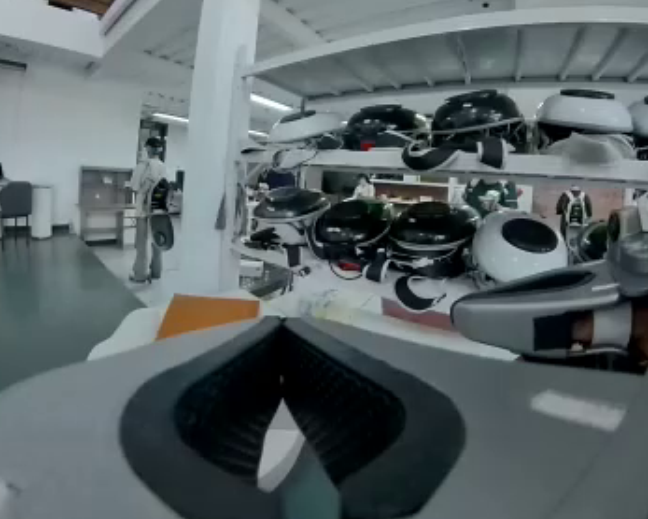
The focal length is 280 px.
How far is the white pillar at column 221, row 122 from me, looking through this camera? Reply in plain English. Looking through the camera, the white pillar at column 221, row 122 is about 114.2 centimeters away.
Find the depth of the point at column 447, row 243. Reply in plain English. From the look of it, the point at column 447, row 243 is 96.5 centimeters from the camera.
Quick sanity check: the point at column 19, row 260 more than 100 centimeters out from the camera? Return a boolean. true
How far from the camera would you say the point at column 204, row 4 is? Reply in plain English. The estimated depth of the point at column 204, row 4 from the camera is 98.9 centimeters.
Compared with the point at column 279, row 60, is the point at column 81, row 243 farther from the camera? Return a boolean. true
Depth to the point at column 219, row 88, please. Reply in plain English. The distance between the lens and the point at column 219, row 88 is 107.2 centimeters.
